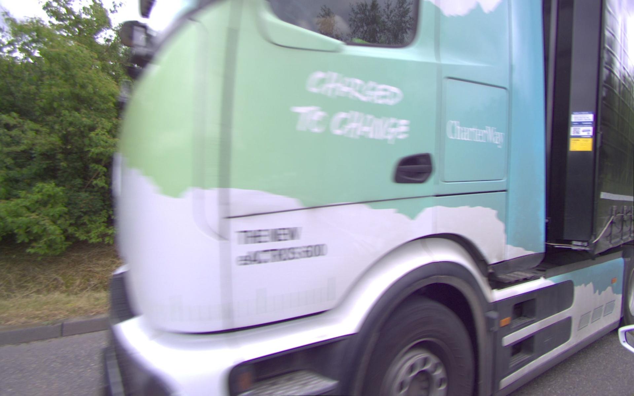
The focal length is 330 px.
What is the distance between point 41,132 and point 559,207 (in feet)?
25.7

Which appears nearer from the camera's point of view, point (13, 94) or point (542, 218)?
point (542, 218)

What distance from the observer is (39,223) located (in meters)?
4.73

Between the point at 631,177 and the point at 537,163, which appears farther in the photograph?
the point at 631,177

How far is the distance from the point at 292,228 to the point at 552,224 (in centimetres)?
218

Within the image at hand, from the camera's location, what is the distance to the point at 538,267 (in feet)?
9.42

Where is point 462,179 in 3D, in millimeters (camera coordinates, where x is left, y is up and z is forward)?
(-835, 120, 1896)

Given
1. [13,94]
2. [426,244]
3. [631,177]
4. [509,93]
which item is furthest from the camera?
[13,94]

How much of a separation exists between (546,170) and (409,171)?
1.52 metres

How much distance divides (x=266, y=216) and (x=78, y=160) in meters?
5.87

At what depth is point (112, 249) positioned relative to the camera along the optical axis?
5.86 meters

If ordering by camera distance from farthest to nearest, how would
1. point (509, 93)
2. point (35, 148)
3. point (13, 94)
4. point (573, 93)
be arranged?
1. point (13, 94)
2. point (35, 148)
3. point (573, 93)
4. point (509, 93)

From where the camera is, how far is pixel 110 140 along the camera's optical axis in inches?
216

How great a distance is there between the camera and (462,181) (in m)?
1.90

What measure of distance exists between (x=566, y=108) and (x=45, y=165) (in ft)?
24.3

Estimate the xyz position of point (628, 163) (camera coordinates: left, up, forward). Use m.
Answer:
(-2.89, 0.33, 3.05)

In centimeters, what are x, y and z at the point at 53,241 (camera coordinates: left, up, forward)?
(399, -59, 488)

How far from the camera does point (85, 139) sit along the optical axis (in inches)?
207

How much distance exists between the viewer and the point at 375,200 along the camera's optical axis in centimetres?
160

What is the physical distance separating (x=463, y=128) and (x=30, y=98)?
698 cm

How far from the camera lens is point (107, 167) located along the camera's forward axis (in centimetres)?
608

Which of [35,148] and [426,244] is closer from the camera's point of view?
[426,244]

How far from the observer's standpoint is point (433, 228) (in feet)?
5.88
